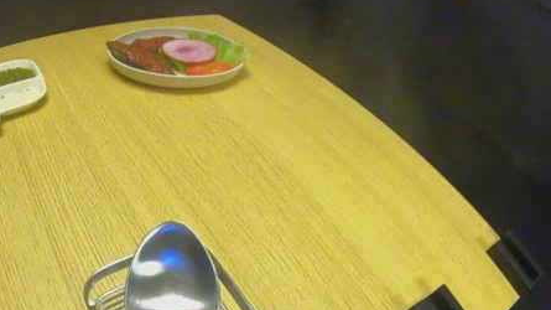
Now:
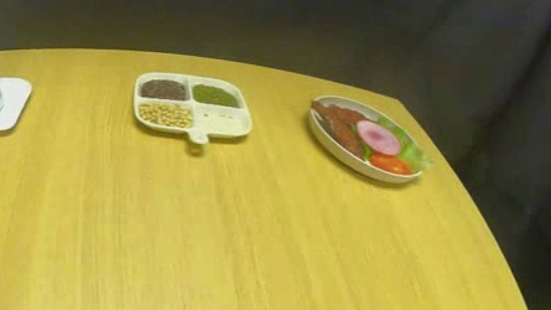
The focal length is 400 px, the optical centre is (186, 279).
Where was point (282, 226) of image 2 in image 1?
[88, 168]
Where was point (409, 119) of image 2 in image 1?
[226, 24]
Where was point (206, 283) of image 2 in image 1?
[17, 251]
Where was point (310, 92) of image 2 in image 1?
[111, 36]
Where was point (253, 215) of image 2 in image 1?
[54, 169]
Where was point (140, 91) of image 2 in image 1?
out of view
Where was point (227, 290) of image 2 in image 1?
[40, 251]
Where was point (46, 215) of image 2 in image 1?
out of view
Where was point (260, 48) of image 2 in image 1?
[45, 19]
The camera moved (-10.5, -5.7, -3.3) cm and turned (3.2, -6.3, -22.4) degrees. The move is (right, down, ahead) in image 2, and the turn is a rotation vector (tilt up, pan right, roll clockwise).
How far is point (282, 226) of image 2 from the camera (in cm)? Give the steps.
Match in image 1: (88, 168)
Lens distortion: too large to triangulate
Estimated depth ≈ 40.3 cm
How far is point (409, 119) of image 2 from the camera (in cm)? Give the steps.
Match in image 1: (226, 24)
Lens distortion: too large to triangulate
Estimated depth ≈ 61.5 cm
